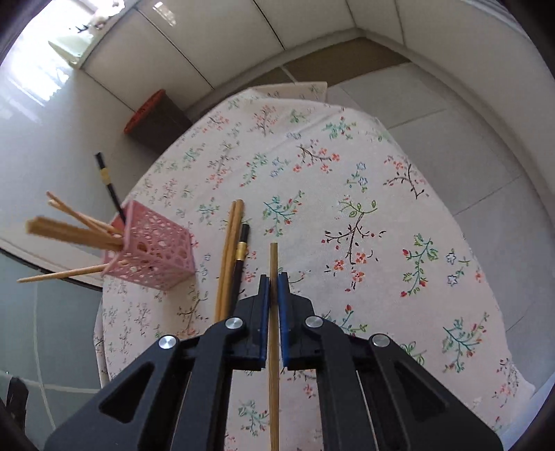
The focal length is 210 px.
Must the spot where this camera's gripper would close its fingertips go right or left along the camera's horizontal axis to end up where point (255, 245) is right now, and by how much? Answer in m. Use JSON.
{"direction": "left", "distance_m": 0.020}

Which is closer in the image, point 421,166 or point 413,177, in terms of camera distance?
point 413,177

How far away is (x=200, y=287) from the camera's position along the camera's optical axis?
236 mm

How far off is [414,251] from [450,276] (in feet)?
0.132

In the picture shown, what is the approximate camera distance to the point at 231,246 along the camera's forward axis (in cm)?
22.8

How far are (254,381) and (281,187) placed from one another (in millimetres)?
204

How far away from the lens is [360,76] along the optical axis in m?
0.597

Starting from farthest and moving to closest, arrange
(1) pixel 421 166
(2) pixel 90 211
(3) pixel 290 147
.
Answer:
(2) pixel 90 211 → (1) pixel 421 166 → (3) pixel 290 147

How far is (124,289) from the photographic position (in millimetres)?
321

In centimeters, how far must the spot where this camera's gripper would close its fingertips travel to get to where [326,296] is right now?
6.3

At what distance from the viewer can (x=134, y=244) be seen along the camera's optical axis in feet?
0.592

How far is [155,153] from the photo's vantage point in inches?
36.17

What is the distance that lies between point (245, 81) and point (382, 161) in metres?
1.004

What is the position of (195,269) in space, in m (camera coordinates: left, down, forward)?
(0.096, 0.049, 0.249)

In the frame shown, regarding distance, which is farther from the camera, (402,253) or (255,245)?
(255,245)

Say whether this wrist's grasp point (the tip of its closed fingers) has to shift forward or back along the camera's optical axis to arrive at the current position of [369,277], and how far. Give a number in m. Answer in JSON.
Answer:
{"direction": "forward", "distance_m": 0.031}

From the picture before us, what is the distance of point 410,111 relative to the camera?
464 mm

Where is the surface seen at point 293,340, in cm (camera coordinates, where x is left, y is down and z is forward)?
(-0.8, 4.2, 7.4)

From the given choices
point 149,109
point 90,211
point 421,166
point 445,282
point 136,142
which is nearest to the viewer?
point 445,282

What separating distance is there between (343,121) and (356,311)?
211 millimetres

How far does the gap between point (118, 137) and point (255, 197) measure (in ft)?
2.912

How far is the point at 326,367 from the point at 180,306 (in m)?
0.236

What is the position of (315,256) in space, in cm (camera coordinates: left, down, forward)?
(-3.7, 2.4, 18.9)

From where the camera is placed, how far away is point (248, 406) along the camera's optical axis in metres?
0.158

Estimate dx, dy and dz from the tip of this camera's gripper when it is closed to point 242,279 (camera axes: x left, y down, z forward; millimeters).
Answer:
(33, 15, 85)

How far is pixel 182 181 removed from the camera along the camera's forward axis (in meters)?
0.326

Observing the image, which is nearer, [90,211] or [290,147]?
[290,147]
